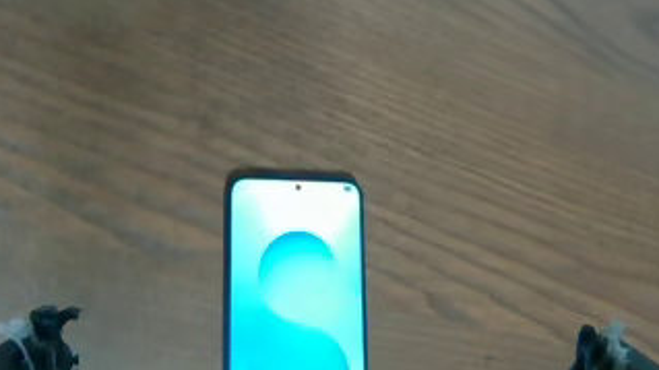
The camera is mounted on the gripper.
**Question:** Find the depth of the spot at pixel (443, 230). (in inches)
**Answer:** 16 inches.

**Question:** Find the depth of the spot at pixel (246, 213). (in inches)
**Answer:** 13 inches.

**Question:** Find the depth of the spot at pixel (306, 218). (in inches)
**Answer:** 14 inches.

